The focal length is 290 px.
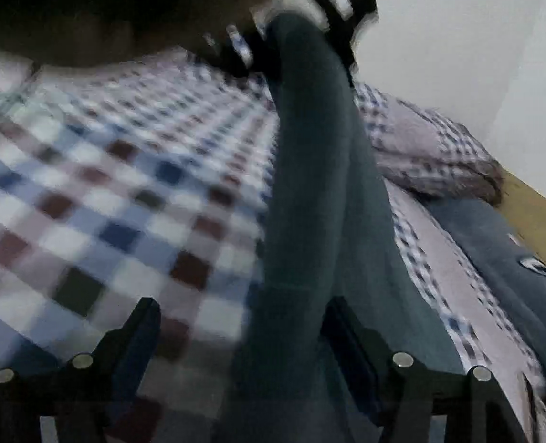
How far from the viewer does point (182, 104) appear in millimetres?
464

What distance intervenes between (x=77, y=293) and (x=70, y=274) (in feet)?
0.041

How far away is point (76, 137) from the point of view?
8.36 inches

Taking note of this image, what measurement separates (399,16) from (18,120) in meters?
1.516

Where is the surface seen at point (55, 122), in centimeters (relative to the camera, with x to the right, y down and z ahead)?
(-20.4, -9.6, 21.1)

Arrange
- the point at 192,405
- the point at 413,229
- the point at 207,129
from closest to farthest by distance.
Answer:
the point at 192,405 < the point at 207,129 < the point at 413,229

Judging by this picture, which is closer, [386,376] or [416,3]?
[386,376]

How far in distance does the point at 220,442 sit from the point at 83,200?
0.541 ft

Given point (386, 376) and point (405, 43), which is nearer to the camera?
point (386, 376)

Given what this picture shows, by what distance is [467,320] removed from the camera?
34.9cm

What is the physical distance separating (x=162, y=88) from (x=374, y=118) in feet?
2.188

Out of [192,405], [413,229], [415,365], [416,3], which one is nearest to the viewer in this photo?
[415,365]

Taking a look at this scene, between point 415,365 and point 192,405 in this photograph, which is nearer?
point 415,365

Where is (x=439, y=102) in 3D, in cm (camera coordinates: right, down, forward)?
(87.7, -60.6, 125.3)

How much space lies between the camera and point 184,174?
0.266 meters

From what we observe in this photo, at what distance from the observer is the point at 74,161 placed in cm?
18.8

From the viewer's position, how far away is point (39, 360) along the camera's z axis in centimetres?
8.1

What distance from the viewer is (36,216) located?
131 millimetres

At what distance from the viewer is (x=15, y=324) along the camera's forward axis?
3.36 inches

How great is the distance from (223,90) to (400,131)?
58.2cm

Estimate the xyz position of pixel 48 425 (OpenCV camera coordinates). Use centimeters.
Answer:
(-8.1, 7.8, 6.5)

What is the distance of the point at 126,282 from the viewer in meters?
0.140

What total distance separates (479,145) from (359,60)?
2.172 feet
